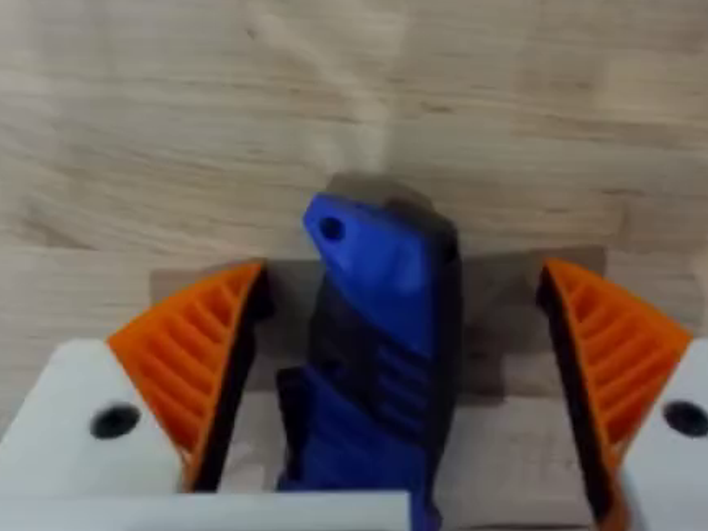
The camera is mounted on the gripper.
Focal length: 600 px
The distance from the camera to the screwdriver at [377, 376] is 0.18 meters.
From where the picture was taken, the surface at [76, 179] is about 0.19 meters away.
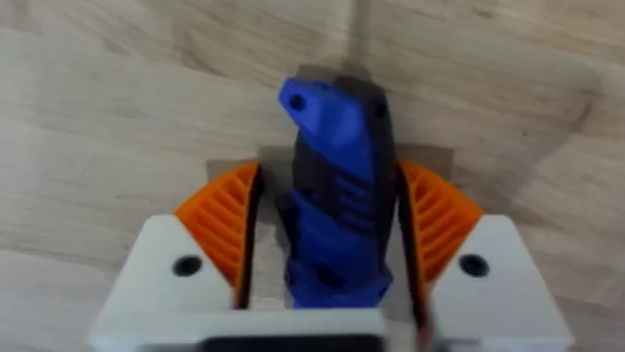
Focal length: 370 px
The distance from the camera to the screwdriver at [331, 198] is 0.18 meters.
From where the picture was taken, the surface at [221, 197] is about 0.18 meters away.
